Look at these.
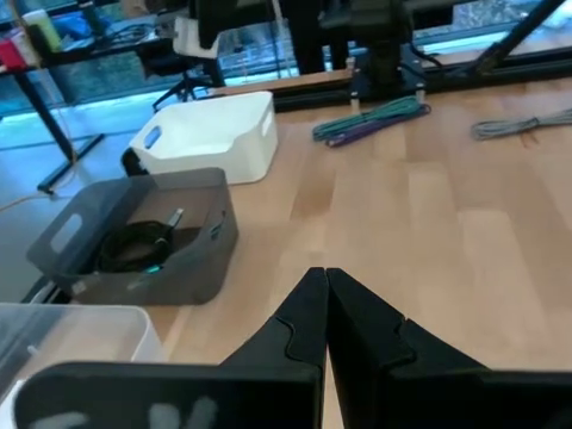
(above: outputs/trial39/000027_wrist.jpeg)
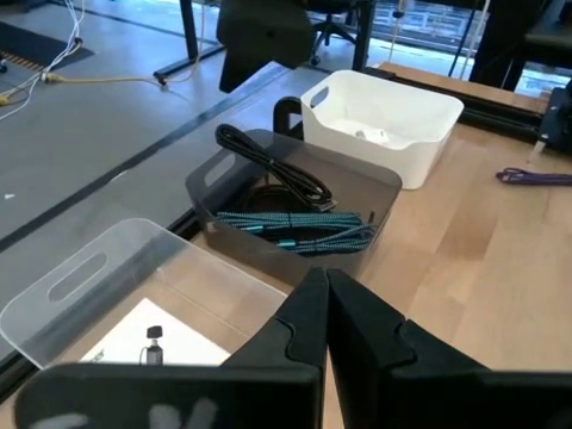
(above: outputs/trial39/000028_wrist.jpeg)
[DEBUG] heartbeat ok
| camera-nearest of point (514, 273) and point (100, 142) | Point (514, 273) |
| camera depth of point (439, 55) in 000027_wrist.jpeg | 72.4 cm |
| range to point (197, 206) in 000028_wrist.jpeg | 39.2 cm |
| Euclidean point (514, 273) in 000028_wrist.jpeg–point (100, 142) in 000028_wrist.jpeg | 224.4 cm |
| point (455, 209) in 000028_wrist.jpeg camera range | 49.3 cm |
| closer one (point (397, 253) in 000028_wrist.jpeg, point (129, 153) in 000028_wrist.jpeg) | Point (397, 253) in 000028_wrist.jpeg |
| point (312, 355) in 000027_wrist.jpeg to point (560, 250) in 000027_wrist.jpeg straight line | 38.5 cm |
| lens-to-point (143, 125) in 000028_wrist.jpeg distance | 232.6 cm |
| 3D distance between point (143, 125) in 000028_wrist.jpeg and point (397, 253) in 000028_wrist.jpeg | 221.3 cm |
